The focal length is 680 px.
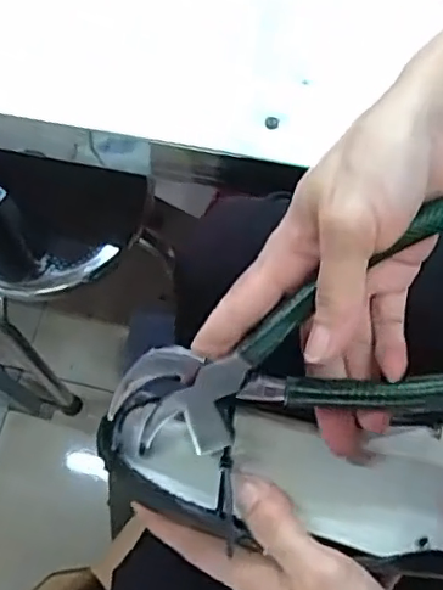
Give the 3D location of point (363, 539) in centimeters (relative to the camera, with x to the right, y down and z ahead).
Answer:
(6.5, 11.1, 31.7)

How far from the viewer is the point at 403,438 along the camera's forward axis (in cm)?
33.2

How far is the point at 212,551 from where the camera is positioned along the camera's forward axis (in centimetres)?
32.6

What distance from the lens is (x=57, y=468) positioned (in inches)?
57.01

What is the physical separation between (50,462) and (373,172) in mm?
1318

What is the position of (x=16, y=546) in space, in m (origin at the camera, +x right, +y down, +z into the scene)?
(-0.390, 0.477, 1.332)

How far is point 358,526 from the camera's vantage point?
31.9 cm

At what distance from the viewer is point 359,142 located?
0.875ft

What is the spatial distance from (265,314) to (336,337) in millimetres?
43

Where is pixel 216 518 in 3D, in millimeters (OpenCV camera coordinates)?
(-2, 102, 318)

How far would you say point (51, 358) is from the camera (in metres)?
1.271

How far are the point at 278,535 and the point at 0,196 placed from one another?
453mm

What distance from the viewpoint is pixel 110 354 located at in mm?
1313

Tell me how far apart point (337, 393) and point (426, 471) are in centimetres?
6.2

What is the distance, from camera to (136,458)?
326 millimetres

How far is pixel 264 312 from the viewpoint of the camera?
1.014 ft
